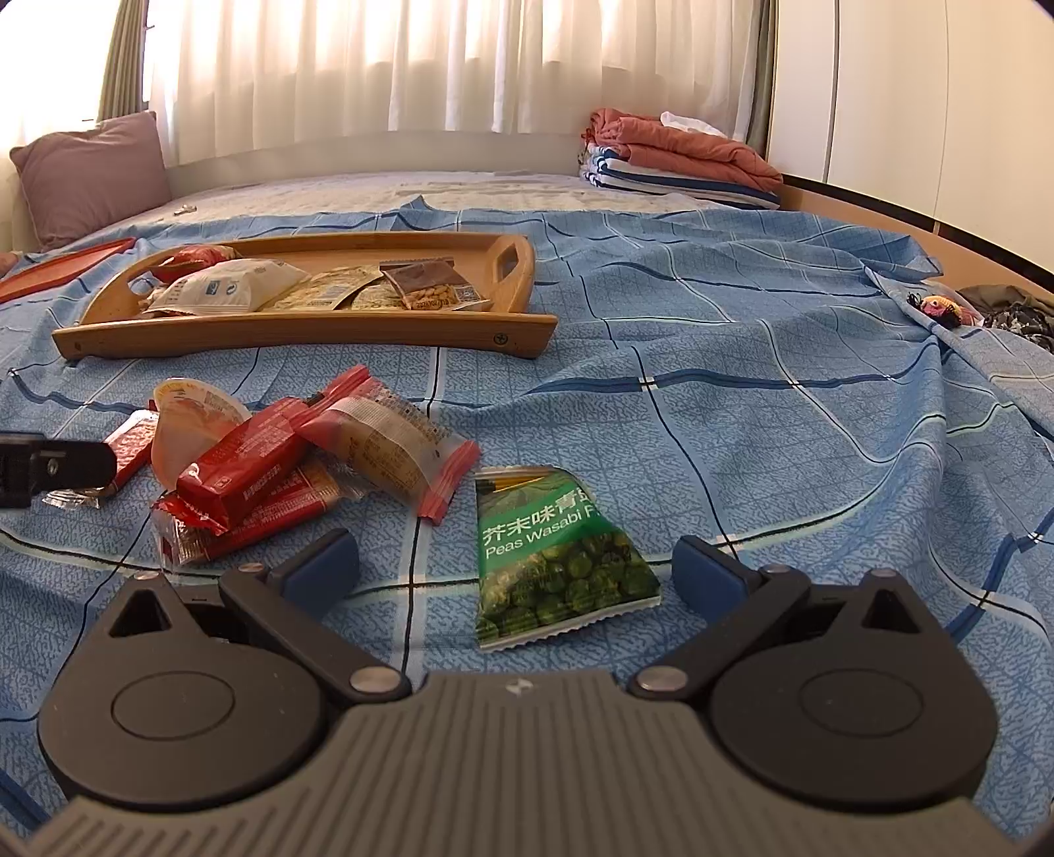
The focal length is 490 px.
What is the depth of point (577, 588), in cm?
12.7
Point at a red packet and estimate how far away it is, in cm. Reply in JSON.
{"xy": [257, 453], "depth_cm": 15.6}
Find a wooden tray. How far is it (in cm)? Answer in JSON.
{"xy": [495, 263], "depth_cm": 40.7}
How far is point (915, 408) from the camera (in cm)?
20.6
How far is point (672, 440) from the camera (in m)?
0.212
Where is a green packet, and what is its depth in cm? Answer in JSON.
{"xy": [558, 569], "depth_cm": 12.8}
